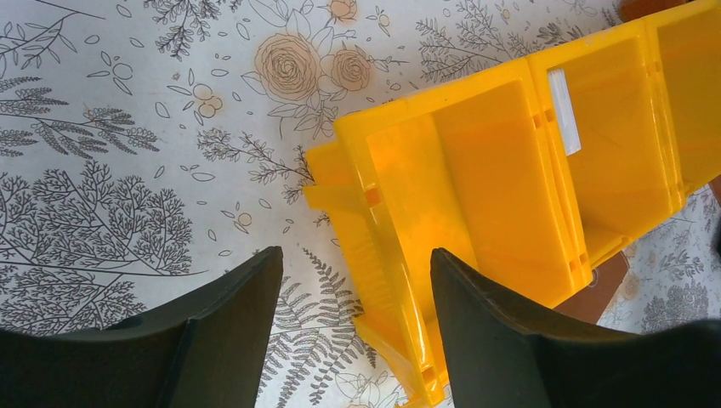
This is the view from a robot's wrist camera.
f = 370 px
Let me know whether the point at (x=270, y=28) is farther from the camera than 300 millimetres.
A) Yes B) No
B
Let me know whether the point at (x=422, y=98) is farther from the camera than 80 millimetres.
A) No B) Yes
B
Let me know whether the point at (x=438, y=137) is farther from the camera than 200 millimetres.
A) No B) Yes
B
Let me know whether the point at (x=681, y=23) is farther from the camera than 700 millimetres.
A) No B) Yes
A
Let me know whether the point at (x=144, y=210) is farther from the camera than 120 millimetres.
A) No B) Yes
B
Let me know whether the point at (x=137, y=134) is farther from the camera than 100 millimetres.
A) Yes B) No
A
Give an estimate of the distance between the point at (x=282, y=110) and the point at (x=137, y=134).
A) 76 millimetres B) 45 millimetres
A
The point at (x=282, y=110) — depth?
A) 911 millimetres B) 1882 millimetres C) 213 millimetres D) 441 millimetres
C
